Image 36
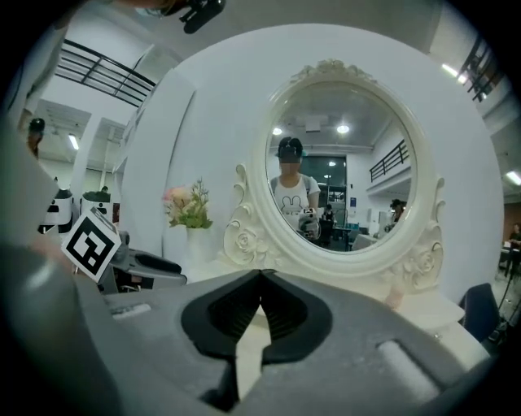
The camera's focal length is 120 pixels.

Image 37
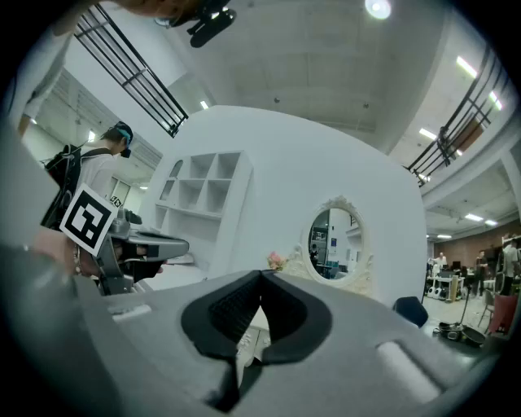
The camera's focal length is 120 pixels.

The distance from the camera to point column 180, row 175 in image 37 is 1187 millimeters.
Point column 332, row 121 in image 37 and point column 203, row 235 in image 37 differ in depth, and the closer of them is point column 203, row 235 in image 37.
